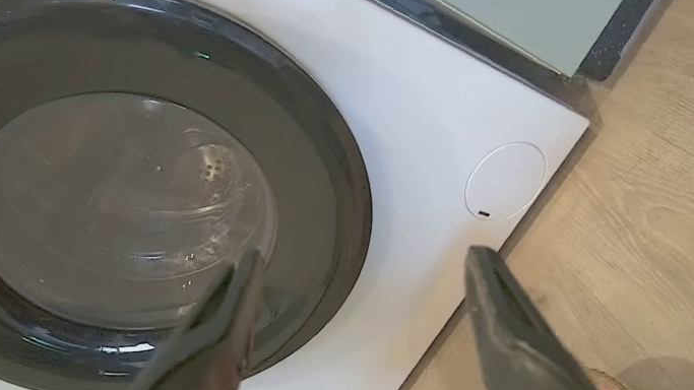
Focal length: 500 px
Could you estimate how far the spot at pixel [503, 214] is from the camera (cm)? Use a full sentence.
Relative to the camera, the spot at pixel [503, 214] sits at a depth of 66 cm.
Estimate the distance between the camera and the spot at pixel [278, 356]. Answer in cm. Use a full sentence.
From the viewpoint of this photo, the spot at pixel [278, 356] is 65 cm away.
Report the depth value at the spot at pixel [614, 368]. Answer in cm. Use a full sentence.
The estimated depth of the spot at pixel [614, 368] from the camera is 54 cm.
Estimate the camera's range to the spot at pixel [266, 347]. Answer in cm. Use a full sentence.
The estimated depth of the spot at pixel [266, 347] from the camera is 64 cm.
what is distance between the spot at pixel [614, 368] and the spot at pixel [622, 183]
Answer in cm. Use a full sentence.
In the real scene, the spot at pixel [614, 368] and the spot at pixel [622, 183] are separated by 21 cm, point to point.
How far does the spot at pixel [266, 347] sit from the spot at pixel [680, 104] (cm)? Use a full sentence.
A string stretched from the spot at pixel [680, 104] to the spot at pixel [266, 347] would measure 57 cm.
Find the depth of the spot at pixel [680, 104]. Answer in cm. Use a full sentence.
Seen from the camera, the spot at pixel [680, 104] lies at a depth of 55 cm.
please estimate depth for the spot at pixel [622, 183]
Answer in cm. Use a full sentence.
From where the picture was taken, the spot at pixel [622, 183] is about 59 cm away.
